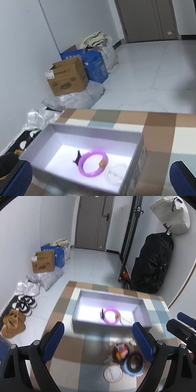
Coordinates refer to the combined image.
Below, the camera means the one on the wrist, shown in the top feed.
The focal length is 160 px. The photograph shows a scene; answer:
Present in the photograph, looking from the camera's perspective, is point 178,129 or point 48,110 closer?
point 178,129

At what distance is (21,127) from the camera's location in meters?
1.08

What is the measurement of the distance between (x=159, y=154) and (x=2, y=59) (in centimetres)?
107.9

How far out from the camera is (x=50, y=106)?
4.009 ft

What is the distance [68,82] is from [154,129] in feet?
3.16

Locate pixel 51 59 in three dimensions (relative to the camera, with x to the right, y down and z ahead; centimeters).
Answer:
(-39.3, -33.0, 132.1)

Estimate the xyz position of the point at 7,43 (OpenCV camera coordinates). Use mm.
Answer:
(-619, -389, 960)

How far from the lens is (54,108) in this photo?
1209 millimetres

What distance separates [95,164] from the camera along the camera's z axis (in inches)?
10.26

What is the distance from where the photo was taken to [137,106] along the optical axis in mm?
1071

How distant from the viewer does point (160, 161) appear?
231mm

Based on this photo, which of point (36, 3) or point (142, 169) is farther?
point (36, 3)

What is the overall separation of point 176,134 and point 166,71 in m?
1.26

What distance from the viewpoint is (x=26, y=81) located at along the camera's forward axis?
1.12m

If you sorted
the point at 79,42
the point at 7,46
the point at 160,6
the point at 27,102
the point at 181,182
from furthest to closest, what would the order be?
the point at 160,6
the point at 79,42
the point at 27,102
the point at 7,46
the point at 181,182

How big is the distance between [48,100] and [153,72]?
36.78 inches

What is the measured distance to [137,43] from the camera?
7.833 ft
